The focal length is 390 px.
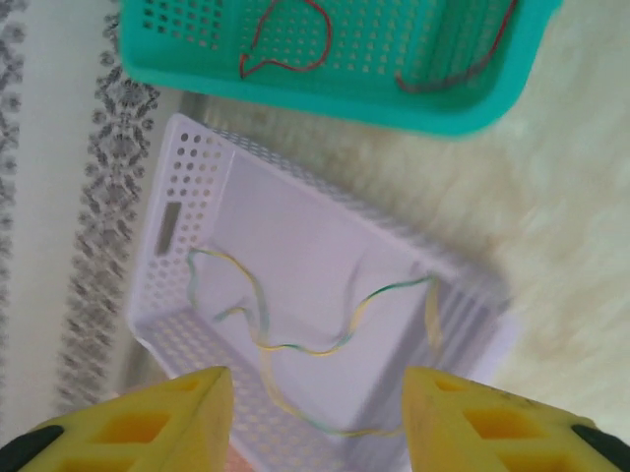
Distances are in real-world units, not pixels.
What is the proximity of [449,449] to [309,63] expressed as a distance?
0.36 m

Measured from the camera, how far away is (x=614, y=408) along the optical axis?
0.26m

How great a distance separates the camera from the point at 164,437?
2.43 inches

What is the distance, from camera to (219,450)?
0.275 ft

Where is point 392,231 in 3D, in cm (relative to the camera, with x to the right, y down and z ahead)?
(5.3, -0.6, 26.8)

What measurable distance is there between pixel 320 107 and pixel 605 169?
0.626ft

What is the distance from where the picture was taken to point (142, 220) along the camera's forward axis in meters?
0.51

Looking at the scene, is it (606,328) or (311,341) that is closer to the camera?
(606,328)

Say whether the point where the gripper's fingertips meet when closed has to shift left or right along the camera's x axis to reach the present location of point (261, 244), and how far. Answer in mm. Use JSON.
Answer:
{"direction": "left", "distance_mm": 59}

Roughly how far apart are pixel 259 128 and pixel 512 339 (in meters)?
0.31

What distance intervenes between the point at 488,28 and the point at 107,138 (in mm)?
386

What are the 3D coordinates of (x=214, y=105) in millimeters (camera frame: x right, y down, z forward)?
(-117, -156, 446)

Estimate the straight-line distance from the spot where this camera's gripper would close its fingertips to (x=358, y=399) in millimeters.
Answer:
309

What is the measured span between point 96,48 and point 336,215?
11.24 inches

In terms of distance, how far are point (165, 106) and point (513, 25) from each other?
1.277 ft

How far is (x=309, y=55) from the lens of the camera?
0.36 meters

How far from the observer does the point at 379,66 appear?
0.33m

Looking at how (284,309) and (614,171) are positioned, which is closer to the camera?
(614,171)

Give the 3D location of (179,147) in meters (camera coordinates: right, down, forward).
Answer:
(-0.133, -0.091, 0.378)

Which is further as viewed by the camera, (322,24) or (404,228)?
(322,24)

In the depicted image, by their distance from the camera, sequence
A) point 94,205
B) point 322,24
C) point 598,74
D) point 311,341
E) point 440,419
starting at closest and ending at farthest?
point 440,419 < point 598,74 < point 322,24 < point 311,341 < point 94,205

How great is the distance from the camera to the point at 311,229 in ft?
1.26

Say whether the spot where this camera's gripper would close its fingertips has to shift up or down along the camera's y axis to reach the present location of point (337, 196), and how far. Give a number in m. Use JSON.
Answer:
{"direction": "up", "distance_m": 0.070}

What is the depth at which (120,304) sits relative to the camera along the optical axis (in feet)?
1.79

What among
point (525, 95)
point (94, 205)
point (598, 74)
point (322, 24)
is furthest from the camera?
point (94, 205)

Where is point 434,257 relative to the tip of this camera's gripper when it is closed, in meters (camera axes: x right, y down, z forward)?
(0.078, -0.024, 0.161)

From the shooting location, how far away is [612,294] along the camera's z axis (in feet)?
0.84
